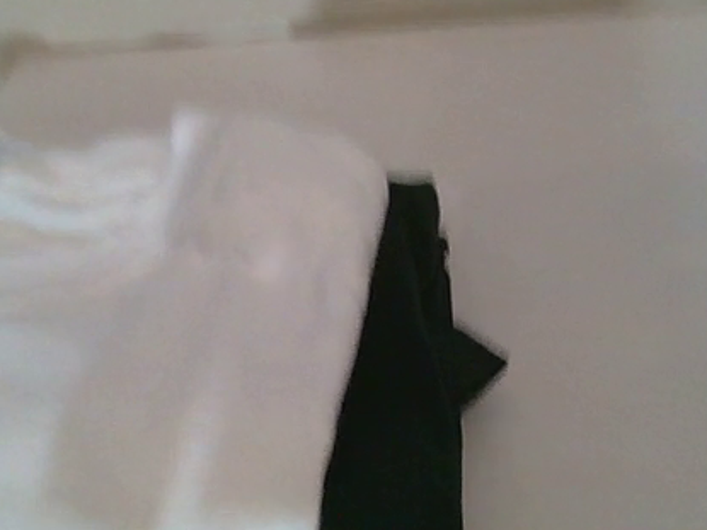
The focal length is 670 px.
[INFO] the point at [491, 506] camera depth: 196 millimetres
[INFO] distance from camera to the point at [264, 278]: 183 millimetres
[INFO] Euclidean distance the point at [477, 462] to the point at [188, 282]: 104 millimetres
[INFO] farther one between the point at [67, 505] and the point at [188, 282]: the point at [188, 282]
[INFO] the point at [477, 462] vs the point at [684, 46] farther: the point at [684, 46]
